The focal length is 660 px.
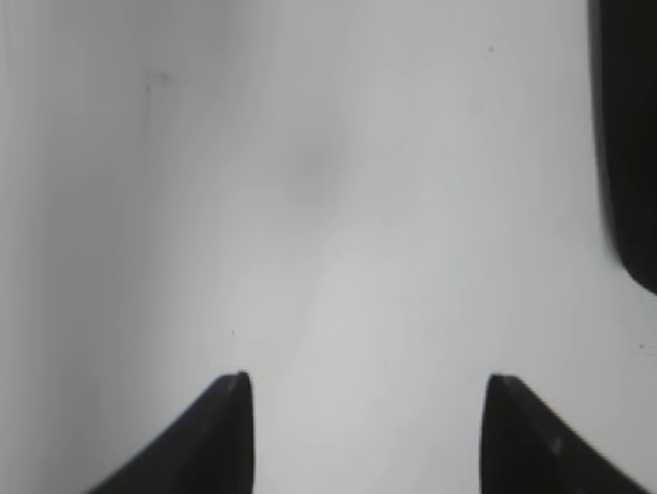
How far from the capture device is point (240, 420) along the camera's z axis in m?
0.106

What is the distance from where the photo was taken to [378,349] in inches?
11.00

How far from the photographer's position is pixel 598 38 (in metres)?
0.252

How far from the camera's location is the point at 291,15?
0.820ft

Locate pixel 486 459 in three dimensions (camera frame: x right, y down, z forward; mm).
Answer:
(28, 37, 115)

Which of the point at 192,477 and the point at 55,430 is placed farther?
the point at 55,430

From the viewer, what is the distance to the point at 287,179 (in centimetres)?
26.3

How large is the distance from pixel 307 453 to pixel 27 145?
170mm

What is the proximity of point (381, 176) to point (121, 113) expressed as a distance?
0.103 meters

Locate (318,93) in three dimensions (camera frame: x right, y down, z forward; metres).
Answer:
(-0.004, -0.060, 0.256)

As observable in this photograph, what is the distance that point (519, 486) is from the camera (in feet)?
0.313

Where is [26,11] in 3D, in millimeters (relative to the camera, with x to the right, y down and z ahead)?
(-110, -86, 249)

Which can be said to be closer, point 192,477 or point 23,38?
point 192,477

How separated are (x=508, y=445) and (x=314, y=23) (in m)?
0.192

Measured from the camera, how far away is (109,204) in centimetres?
26.4

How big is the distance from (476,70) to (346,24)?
0.053 metres

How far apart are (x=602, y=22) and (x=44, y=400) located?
10.58 inches

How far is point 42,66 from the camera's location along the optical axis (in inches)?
9.95

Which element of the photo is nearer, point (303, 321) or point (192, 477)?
point (192, 477)

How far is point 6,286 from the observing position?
0.888 feet

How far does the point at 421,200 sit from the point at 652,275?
0.310 ft
